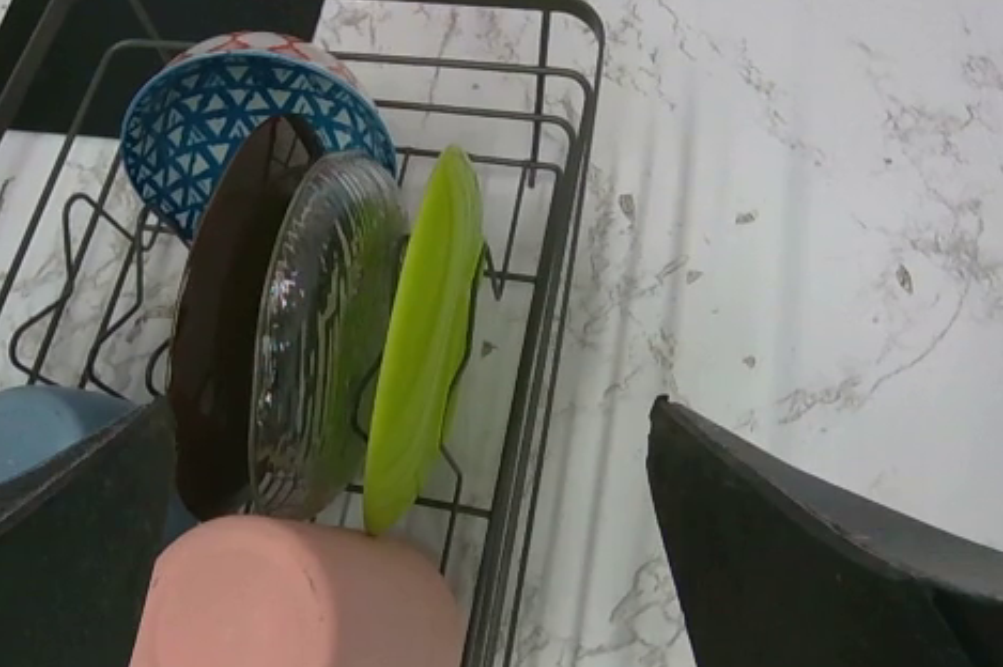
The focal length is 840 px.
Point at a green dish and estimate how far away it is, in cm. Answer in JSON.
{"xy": [428, 328], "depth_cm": 26.4}
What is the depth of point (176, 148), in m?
0.367
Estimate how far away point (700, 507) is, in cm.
12.2
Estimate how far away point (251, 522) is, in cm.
23.0
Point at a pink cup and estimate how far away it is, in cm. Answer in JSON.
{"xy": [296, 636], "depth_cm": 21.5}
